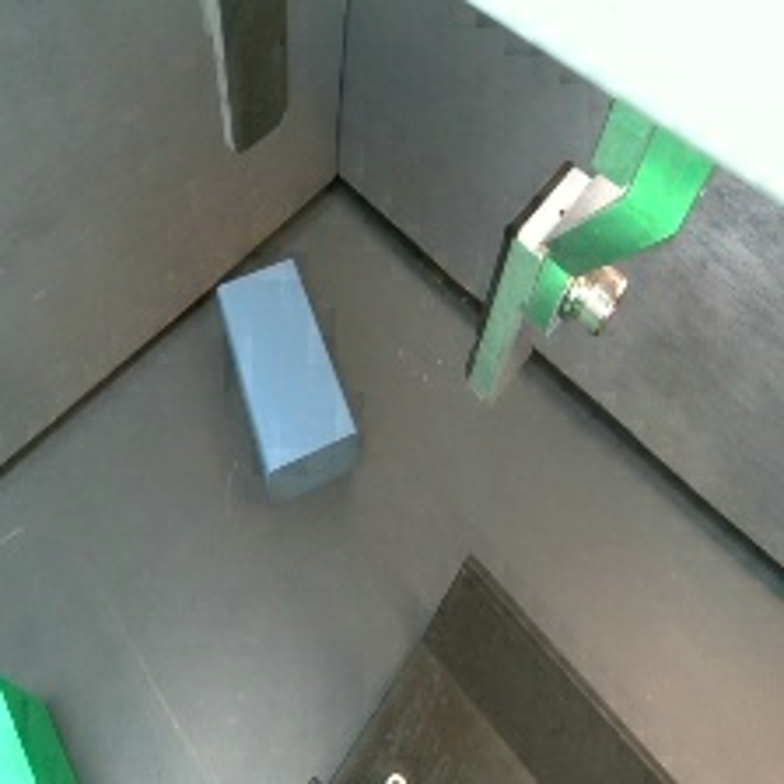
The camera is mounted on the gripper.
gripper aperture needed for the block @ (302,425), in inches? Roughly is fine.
Around 2 in.
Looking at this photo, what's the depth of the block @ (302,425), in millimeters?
Around 286 mm.
